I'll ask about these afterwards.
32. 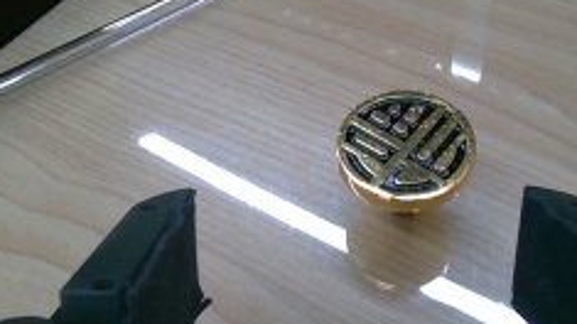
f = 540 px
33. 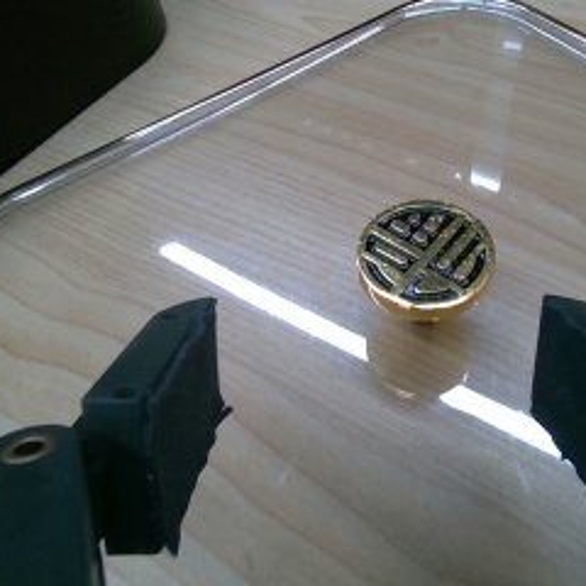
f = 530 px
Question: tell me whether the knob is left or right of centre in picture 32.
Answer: right

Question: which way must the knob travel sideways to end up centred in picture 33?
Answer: left

